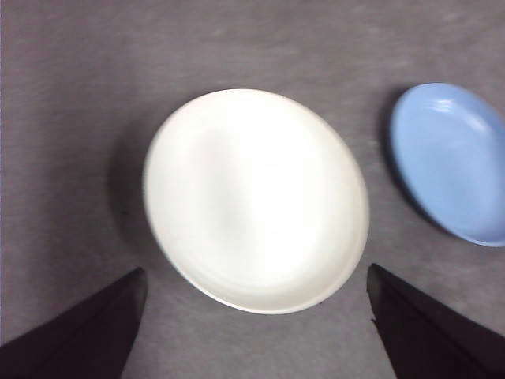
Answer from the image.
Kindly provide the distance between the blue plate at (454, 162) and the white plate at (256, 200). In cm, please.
about 26.2 cm

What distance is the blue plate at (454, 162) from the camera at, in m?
about 0.436 m

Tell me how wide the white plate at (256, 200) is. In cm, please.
about 20.9 cm

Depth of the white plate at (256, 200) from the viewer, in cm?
about 33.5 cm

